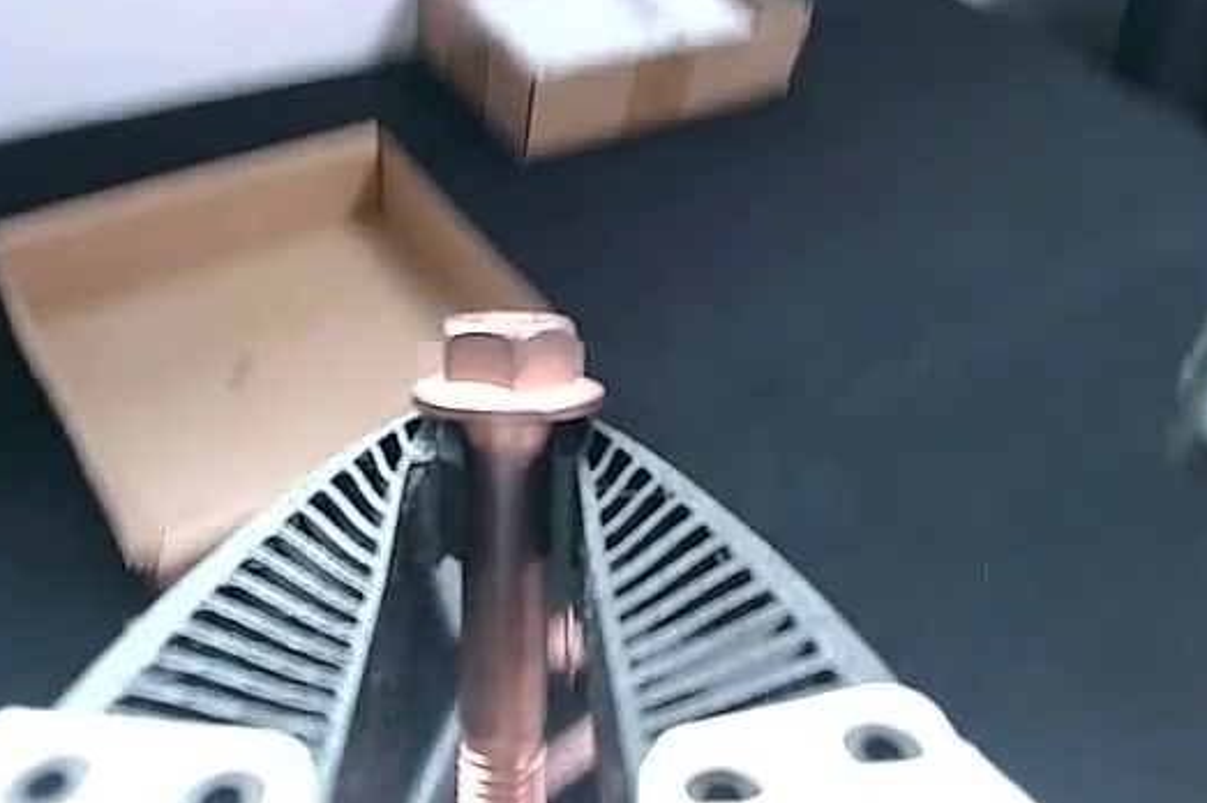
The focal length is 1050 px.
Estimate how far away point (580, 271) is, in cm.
52.6
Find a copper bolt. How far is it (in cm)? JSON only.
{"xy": [504, 511], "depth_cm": 12.0}
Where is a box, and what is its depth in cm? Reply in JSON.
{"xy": [213, 314], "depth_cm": 46.0}
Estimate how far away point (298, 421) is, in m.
0.42
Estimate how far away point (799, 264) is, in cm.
57.6
